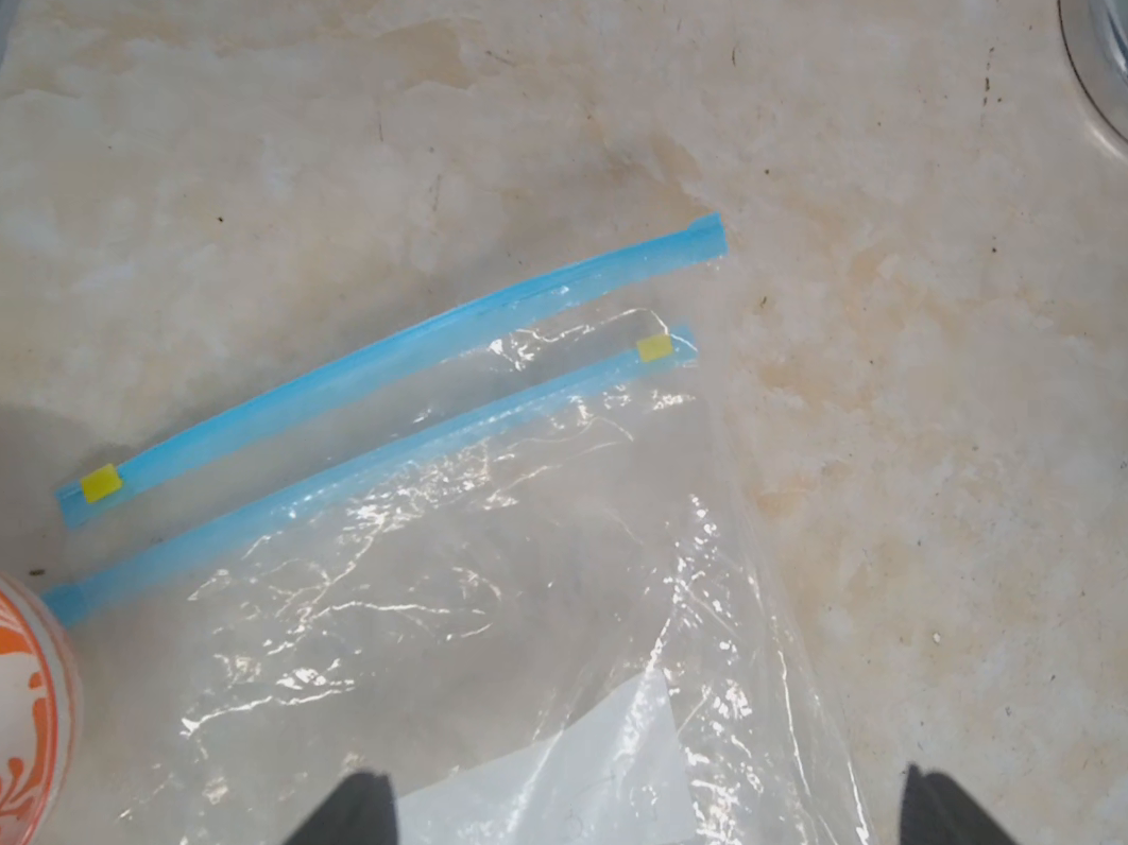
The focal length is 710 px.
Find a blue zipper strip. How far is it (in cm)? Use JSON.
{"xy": [471, 324], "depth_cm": 28.1}
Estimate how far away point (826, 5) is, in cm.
32.5
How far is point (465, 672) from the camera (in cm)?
27.4
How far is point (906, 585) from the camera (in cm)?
30.5
